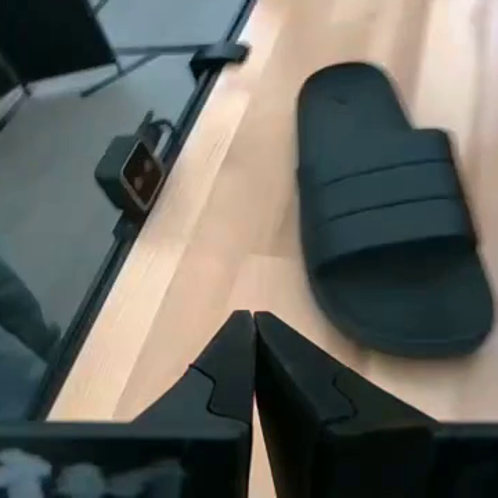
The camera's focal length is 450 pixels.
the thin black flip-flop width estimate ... 91 mm
